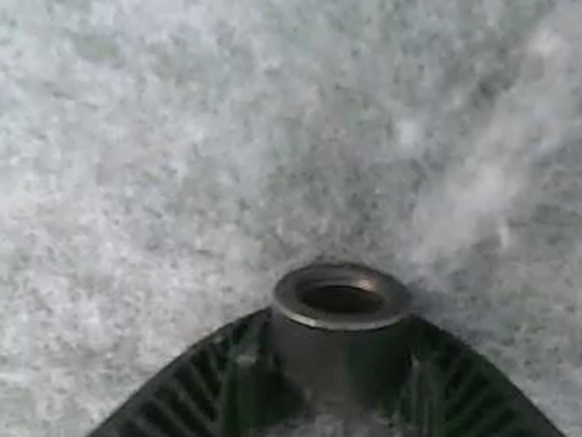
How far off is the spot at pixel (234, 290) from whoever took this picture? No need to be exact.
12 centimeters
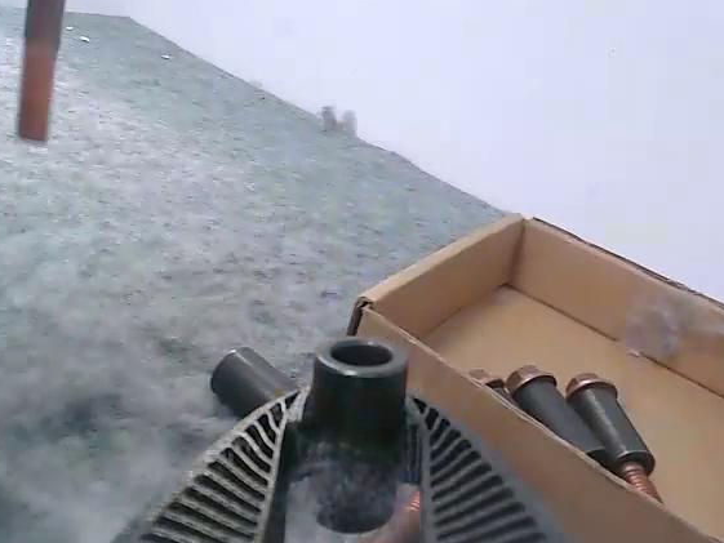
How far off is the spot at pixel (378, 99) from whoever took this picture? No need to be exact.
48 centimeters
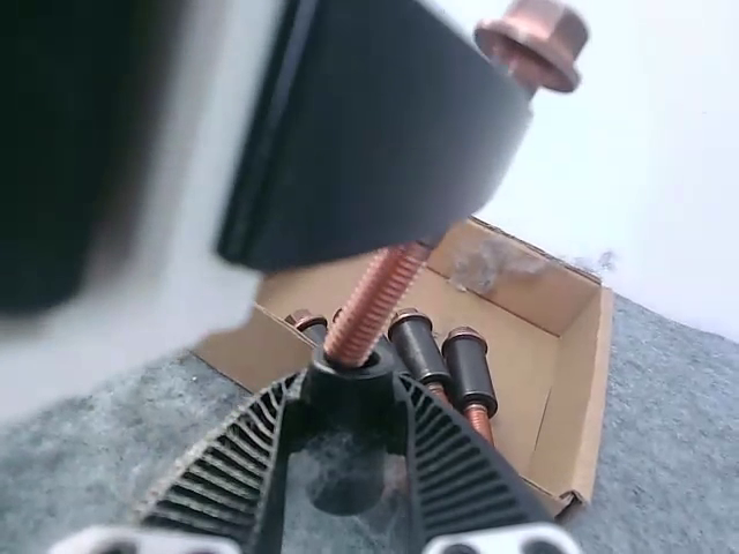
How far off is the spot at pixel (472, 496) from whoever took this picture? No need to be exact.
8 centimeters
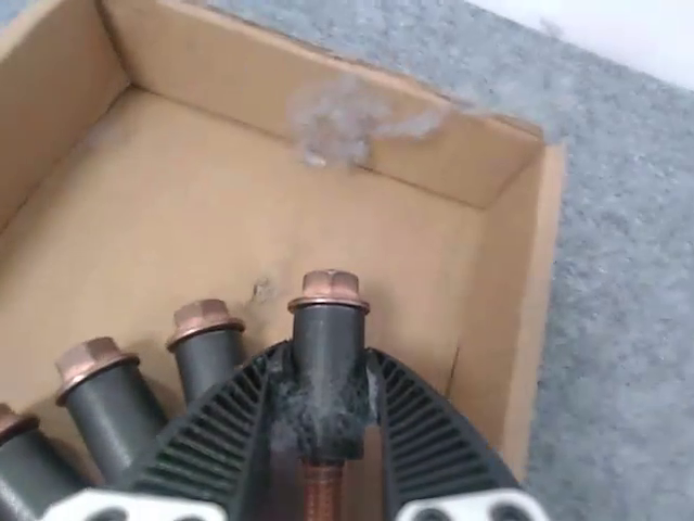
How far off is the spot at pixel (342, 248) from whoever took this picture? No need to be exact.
16 centimeters
